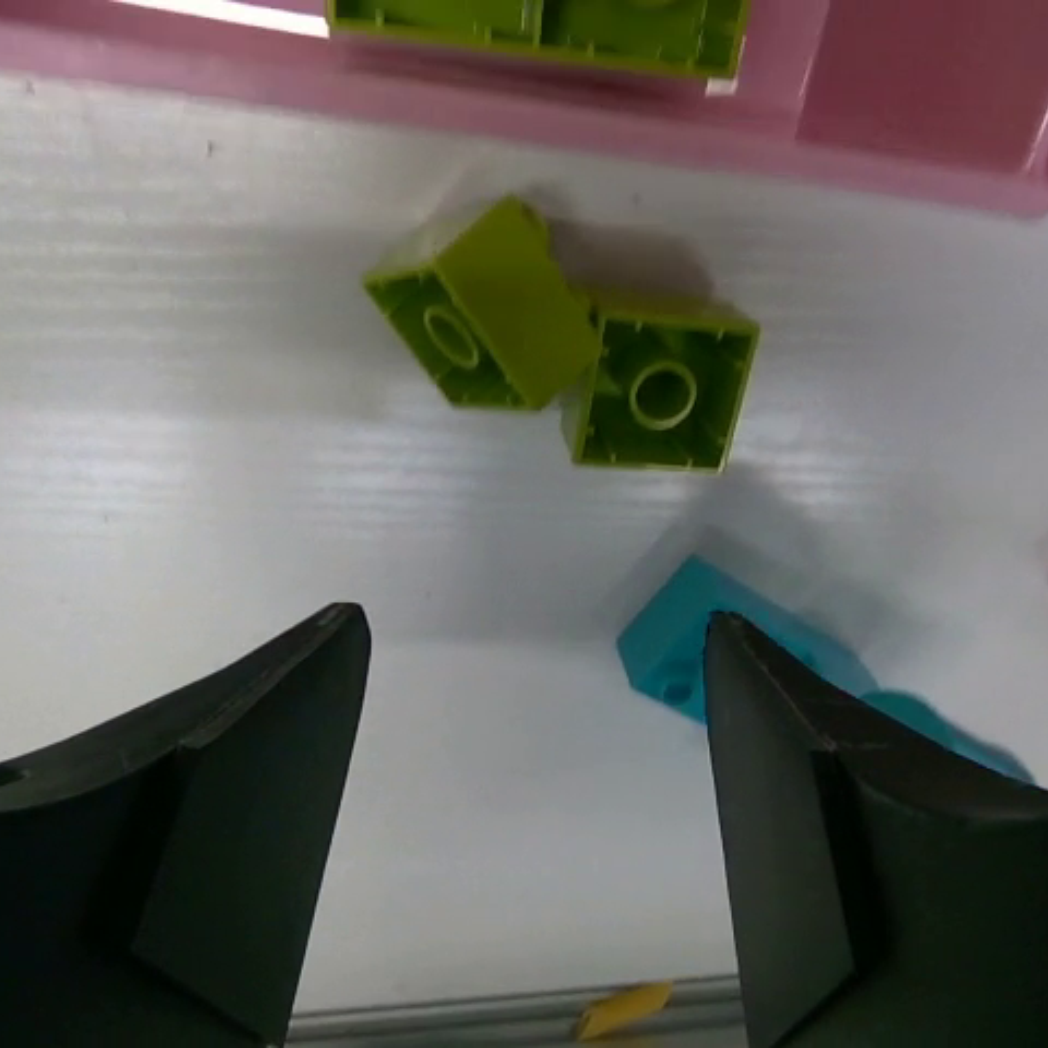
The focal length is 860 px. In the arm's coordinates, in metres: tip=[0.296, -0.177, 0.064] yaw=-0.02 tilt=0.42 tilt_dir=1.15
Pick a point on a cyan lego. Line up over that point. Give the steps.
Cyan lego: at (662, 642)
Where the gripper would land: (494, 496)
Error right in the image ≈ 0.038 m
Error up in the image ≈ -0.034 m
Image right, in the arm's axes = (cos(yaw), sin(yaw)) = (cos(-0.02), sin(-0.02)) = (1.000, -0.020)
Image up, in the arm's axes = (-sin(yaw), cos(yaw)) = (0.020, 1.000)
Move = error right * image right + error up * image up = 0.038 * (1.000, -0.020) + (-0.034) * (0.020, 1.000) = (0.037, -0.035) m
Goal = tip + move = (0.296, -0.177) + (0.037, -0.035) = (0.333, -0.212) m
Distance to move = sqrt(0.037^2 + (-0.035)^2) = 0.051 m
Lined up to begin with (within 0.02 m)? 0.051 >= 0.02, so no
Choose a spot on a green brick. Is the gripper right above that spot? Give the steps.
Green brick: at (479, 300)
Where the gripper would land: (494, 496)
Error right in the image ≈ -0.004 m
Error up in the image ≈ 0.052 m
Image right, in the arm's axes = (cos(yaw), sin(yaw)) = (cos(-0.02), sin(-0.02)) = (1.000, -0.020)
Image up, in the arm's axes = (-sin(yaw), cos(yaw)) = (0.020, 1.000)
Move = error right * image right + error up * image up = -0.004 * (1.000, -0.020) + 0.052 * (0.020, 1.000) = (-0.003, 0.052) m
Goal = tip + move = (0.296, -0.177) + (-0.003, 0.052) = (0.293, -0.125) m
Distance to move = sqrt((-0.003)^2 + 0.052^2) = 0.052 m
Lined up (within 0.02 m)? 0.052 >= 0.02, so no
